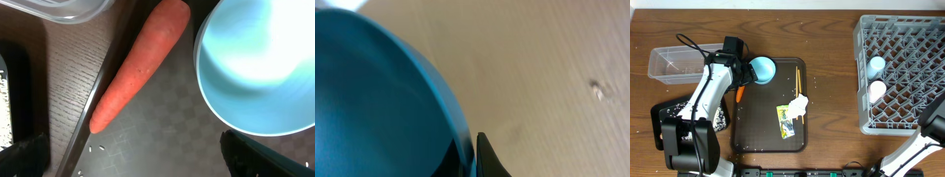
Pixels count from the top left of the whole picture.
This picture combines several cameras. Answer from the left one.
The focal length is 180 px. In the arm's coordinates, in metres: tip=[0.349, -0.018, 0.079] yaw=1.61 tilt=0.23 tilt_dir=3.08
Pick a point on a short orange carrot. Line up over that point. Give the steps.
Short orange carrot: at (139, 66)
Where the gripper would land: (132, 97)
Error right in the image ≈ 0.005 m
Error up in the image ≈ 0.029 m
Image right, in the arm's axes = (cos(yaw), sin(yaw)) = (cos(1.61), sin(1.61)) = (-0.039, 0.999)
Image up, in the arm's axes = (-sin(yaw), cos(yaw)) = (-0.999, -0.039)
Move = error right · image right + error up · image up = 0.005 · (-0.039, 0.999) + 0.029 · (-0.999, -0.039) = (-0.029, 0.004) m
New position = tip + move = (0.349, -0.018) + (-0.029, 0.004) = (0.320, -0.014) m
Distance to move = √((-0.029)² + 0.004²) = 0.029 m
Already lined up (within 0.02 m)? 0.029 ≥ 0.02, so no
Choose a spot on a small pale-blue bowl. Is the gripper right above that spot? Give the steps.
Small pale-blue bowl: at (259, 58)
Where the gripper would land: (132, 97)
Error right in the image ≈ 0.117 m
Error up in the image ≈ 0.032 m
Image right, in the arm's axes = (cos(yaw), sin(yaw)) = (cos(1.61), sin(1.61)) = (-0.039, 0.999)
Image up, in the arm's axes = (-sin(yaw), cos(yaw)) = (-0.999, -0.039)
Move = error right · image right + error up · image up = 0.117 · (-0.039, 0.999) + 0.032 · (-0.999, -0.039) = (-0.037, 0.116) m
New position = tip + move = (0.349, -0.018) + (-0.037, 0.116) = (0.312, 0.098) m
Distance to move = √((-0.037)² + 0.116²) = 0.122 m
Lined up (within 0.02 m)? 0.122 ≥ 0.02, so no
